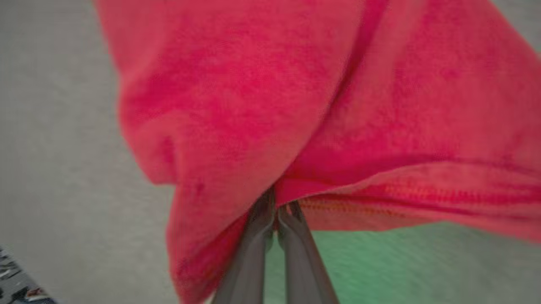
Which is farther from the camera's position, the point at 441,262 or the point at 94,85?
the point at 94,85

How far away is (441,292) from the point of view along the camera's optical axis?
98mm

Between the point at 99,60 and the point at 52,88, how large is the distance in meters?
0.045

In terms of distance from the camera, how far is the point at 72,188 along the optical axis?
13.8 cm

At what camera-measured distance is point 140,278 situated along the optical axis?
0.421 feet

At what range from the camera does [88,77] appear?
0.134 metres

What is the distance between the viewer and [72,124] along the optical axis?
5.36 inches

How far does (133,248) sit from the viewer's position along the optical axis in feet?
0.422

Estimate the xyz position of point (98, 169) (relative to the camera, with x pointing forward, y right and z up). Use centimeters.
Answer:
(13.2, -11.1, -1.3)

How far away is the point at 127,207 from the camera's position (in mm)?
129

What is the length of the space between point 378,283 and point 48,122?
9.14 inches

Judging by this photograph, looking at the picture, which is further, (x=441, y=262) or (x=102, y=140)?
(x=102, y=140)

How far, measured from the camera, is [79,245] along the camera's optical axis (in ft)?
0.447

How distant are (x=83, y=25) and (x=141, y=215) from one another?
13.6 centimetres

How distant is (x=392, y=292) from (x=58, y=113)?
9.14 inches

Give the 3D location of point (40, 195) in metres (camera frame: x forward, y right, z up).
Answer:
(0.143, -0.166, -0.033)
